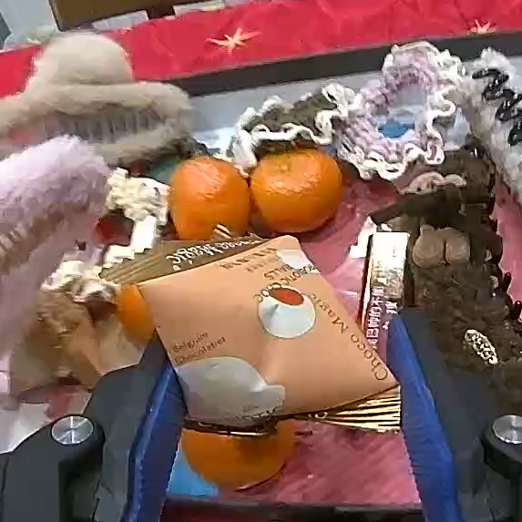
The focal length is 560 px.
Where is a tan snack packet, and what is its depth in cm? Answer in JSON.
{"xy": [258, 335], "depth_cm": 9.8}
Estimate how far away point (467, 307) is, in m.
0.164
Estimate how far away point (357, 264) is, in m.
0.222
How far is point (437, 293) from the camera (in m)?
0.172
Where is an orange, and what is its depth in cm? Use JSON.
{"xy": [299, 183], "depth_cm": 22.4}
